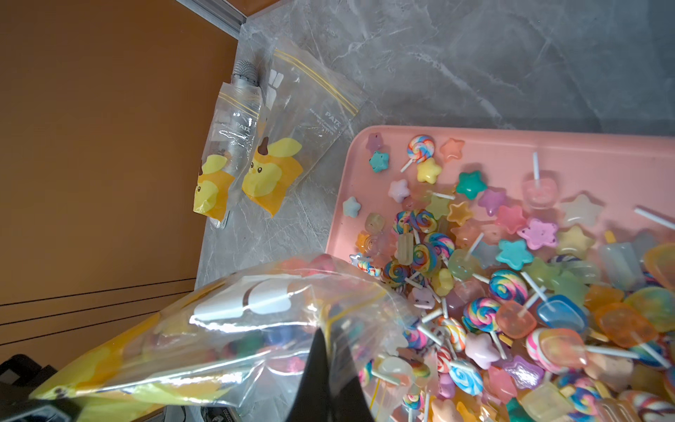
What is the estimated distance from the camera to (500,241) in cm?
18.9

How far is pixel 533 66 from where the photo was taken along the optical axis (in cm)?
19.6

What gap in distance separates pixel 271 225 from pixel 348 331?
0.34 m

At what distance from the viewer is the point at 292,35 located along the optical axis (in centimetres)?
41.0

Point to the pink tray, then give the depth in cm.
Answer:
(585, 153), 16.8 cm

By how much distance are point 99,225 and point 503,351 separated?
0.66m

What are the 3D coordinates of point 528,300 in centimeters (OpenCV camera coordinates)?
(14.0, 6.2, 16.7)

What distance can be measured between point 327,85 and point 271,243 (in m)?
0.24

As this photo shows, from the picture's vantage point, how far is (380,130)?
27.2 centimetres

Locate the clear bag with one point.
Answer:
(226, 328)

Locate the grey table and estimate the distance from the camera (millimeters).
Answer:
(474, 55), 225 millimeters

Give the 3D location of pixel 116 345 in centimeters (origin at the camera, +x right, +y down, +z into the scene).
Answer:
(-12.7, 7.8, 14.1)

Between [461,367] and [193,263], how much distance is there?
634mm

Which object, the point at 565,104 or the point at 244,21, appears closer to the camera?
the point at 565,104

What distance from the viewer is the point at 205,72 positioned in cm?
54.3

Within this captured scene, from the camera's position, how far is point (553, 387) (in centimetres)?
14.7

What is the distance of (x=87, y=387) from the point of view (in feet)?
0.40

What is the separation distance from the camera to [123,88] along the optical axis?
0.45 meters

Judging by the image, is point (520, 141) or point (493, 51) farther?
point (493, 51)

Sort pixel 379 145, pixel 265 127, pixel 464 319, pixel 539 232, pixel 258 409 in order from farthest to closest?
pixel 258 409 → pixel 265 127 → pixel 379 145 → pixel 464 319 → pixel 539 232
